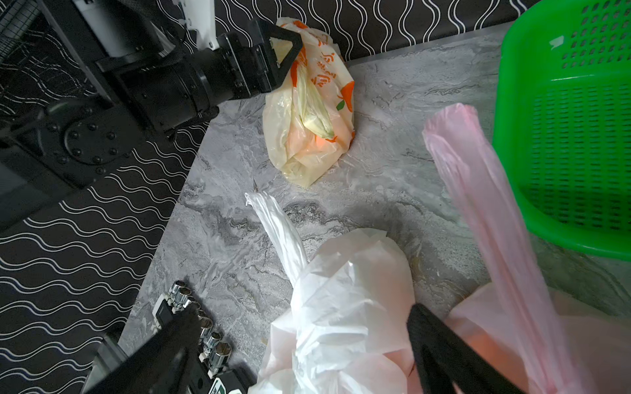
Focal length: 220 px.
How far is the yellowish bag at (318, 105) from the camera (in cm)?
35.4
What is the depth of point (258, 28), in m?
0.234
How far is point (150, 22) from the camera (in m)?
0.205
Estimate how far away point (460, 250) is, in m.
0.286
